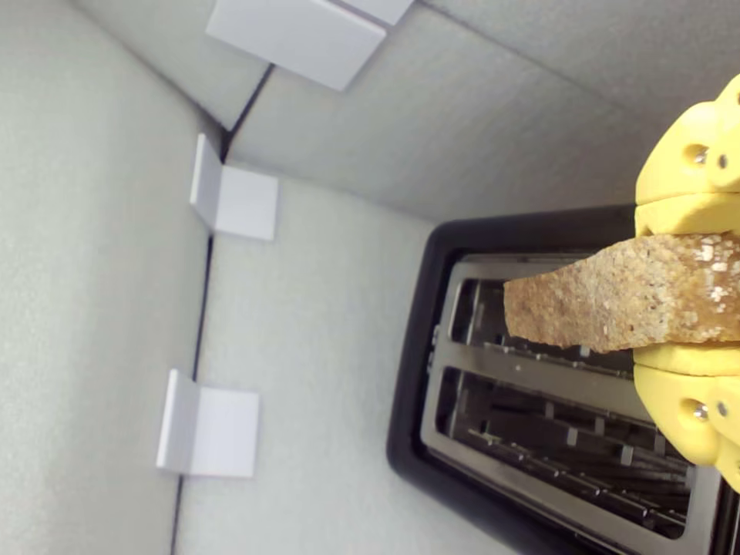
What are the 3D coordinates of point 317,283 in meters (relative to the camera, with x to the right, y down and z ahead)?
(-0.051, 0.006, 0.561)

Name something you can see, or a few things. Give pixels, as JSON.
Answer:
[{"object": "bread", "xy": [645, 294]}]

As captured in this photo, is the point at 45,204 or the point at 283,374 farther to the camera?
the point at 283,374

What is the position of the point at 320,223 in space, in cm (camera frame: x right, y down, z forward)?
(-5.0, -5.6, 58.2)

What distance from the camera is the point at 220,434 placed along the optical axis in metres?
0.466

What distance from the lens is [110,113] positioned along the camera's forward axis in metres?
0.400

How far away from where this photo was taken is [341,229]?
591 millimetres

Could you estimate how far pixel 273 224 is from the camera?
1.812 feet

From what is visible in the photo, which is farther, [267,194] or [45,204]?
[267,194]

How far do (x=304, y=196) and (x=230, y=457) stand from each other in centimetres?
26.2

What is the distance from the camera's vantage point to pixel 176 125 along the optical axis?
18.27 inches

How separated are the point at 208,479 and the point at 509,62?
400 mm

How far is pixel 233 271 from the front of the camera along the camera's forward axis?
0.518 meters

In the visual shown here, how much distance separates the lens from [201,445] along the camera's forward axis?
17.92 inches

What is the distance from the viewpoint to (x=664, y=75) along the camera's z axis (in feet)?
1.455

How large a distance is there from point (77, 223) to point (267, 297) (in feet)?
0.660

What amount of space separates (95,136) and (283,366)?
248 mm
